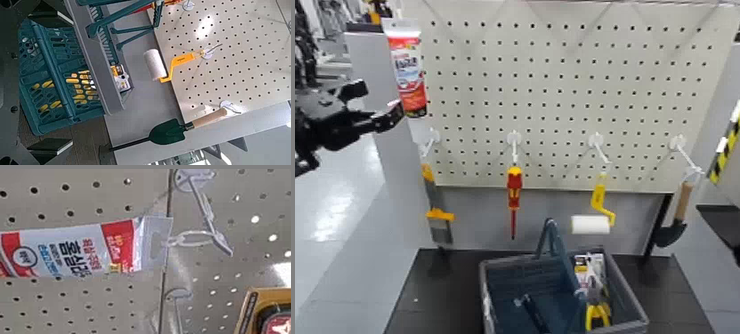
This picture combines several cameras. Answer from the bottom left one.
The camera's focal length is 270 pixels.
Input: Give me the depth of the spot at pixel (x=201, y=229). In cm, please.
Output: 30
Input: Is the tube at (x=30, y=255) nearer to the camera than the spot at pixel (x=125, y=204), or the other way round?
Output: tube at (x=30, y=255)
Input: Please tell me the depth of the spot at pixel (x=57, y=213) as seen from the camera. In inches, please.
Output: 10
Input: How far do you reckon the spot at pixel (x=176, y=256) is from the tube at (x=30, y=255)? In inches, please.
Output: 8
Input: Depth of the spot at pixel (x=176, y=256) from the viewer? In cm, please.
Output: 32
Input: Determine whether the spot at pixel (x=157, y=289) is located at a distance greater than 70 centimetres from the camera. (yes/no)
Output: no
